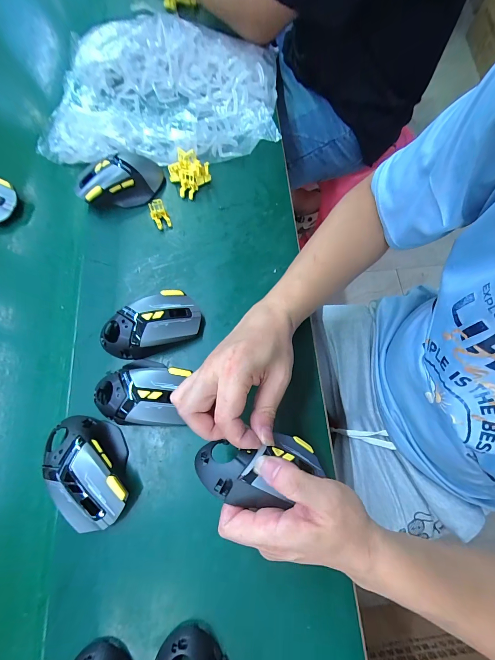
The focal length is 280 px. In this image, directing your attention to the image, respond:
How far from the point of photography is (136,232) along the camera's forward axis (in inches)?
16.78

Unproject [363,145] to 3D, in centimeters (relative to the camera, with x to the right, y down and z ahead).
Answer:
(27.8, -43.0, 68.2)

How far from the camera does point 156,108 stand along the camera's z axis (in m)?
0.526

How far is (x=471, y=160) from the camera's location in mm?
226

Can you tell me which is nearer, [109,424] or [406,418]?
[109,424]

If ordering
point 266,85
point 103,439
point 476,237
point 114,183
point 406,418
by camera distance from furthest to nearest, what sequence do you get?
1. point 266,85
2. point 114,183
3. point 406,418
4. point 103,439
5. point 476,237

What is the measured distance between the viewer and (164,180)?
1.520ft

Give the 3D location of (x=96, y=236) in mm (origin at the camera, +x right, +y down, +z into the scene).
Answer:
(-212, -130, 428)

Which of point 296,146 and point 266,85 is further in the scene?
point 296,146

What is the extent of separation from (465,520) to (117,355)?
500 mm

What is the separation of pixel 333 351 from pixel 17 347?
0.441 metres

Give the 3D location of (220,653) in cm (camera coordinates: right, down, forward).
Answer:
(-2.5, 29.9, 23.8)

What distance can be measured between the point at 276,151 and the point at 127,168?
0.219 meters

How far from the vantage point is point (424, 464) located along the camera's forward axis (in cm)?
35.3

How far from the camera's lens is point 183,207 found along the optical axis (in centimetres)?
44.3

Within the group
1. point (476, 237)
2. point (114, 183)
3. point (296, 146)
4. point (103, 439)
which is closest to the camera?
point (476, 237)

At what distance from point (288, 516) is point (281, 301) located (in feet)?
0.638

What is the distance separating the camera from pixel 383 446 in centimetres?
38.9

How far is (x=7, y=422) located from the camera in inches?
13.44

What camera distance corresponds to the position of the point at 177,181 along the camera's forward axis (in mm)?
459

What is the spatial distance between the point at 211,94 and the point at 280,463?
600 mm

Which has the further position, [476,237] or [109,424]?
[109,424]

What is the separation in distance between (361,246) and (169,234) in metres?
0.264
